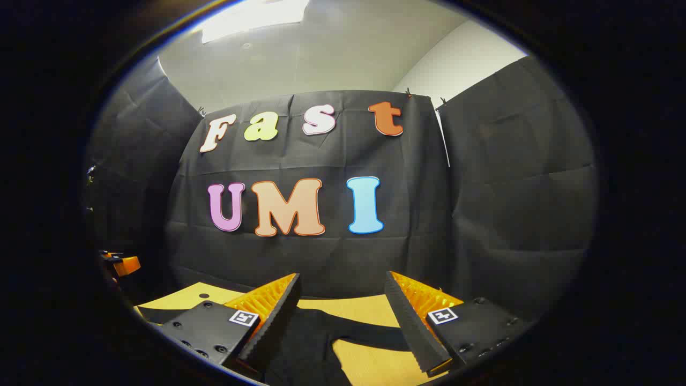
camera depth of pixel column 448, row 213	85 cm
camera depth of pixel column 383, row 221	81 cm
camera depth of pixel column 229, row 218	81 cm
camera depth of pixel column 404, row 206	82 cm
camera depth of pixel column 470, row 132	76 cm
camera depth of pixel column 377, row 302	65 cm
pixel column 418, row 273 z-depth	78 cm
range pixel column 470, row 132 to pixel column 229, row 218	151 cm
